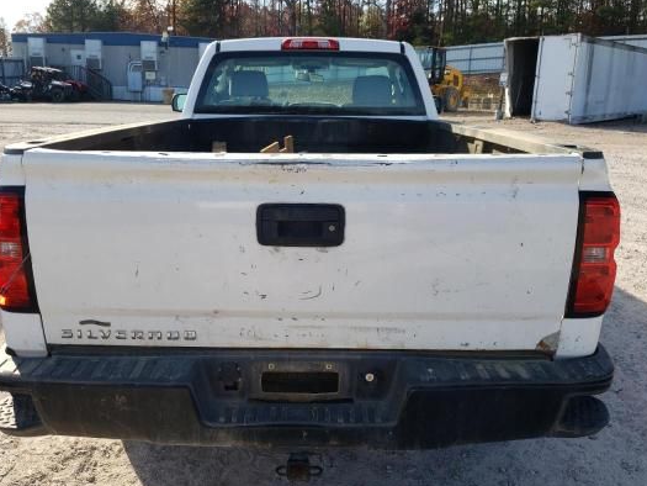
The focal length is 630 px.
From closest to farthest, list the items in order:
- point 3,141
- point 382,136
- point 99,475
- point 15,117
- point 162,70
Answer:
1. point 99,475
2. point 382,136
3. point 3,141
4. point 15,117
5. point 162,70

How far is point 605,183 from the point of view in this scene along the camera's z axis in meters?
2.23

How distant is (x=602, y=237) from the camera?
224cm

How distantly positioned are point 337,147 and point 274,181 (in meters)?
2.60

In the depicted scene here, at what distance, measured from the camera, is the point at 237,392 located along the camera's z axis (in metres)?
2.31

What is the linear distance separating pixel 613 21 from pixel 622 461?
55.8m

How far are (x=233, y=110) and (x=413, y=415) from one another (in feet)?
10.4

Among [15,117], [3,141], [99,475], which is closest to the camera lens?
[99,475]

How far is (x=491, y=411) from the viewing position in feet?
7.42

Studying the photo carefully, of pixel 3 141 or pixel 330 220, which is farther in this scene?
pixel 3 141

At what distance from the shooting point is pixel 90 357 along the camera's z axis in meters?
2.29

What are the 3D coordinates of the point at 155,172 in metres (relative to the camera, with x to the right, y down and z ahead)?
(-0.58, -0.24, 2.16)

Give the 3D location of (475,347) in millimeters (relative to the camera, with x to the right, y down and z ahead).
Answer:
(560, 386, 2330)

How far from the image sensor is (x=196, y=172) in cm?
215

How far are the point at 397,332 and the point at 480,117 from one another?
1106 inches

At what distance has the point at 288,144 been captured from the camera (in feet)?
12.2

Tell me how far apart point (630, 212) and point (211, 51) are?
6654 mm

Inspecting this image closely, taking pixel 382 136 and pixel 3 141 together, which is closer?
pixel 382 136

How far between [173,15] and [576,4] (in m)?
38.6

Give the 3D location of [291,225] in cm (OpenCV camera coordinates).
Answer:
(-11, -6, 220)

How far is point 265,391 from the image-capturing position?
2.31m

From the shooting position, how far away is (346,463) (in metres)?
3.12

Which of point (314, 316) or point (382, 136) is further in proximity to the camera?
point (382, 136)
